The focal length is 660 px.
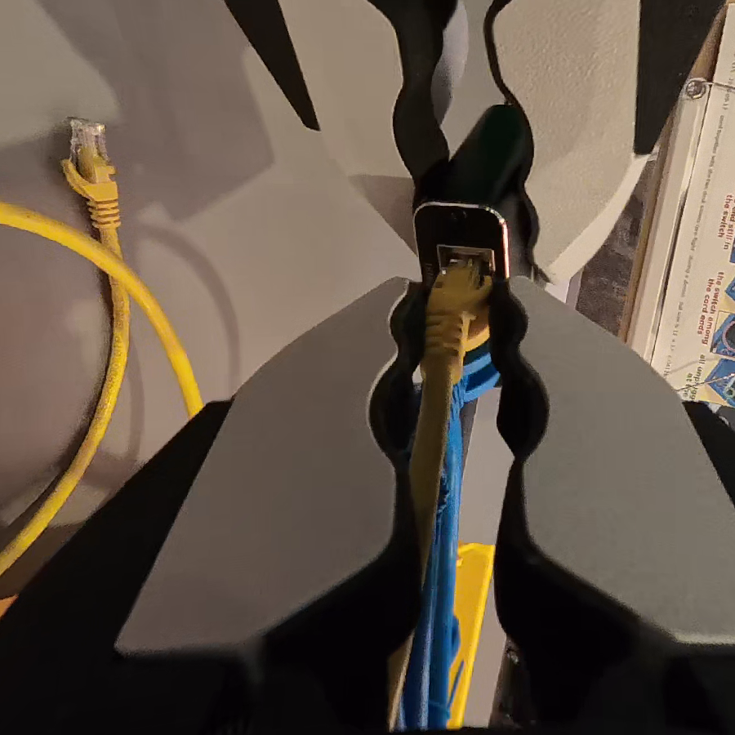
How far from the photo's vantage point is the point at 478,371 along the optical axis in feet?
0.507

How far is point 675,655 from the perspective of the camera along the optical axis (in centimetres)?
6.1

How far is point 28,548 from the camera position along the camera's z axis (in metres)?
0.292

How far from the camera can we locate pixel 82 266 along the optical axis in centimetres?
27.7

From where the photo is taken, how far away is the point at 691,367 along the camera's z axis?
386mm

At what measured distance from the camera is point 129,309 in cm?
29.5

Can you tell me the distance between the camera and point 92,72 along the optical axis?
0.852 feet

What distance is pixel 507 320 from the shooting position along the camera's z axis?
0.114 m
